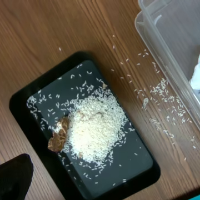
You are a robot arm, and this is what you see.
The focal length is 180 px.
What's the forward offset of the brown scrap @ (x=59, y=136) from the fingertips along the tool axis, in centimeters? The brown scrap @ (x=59, y=136) is 21.2 centimeters ahead.
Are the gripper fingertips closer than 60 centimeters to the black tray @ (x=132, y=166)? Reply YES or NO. YES
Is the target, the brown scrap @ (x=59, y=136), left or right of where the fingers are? From what I can see, left.
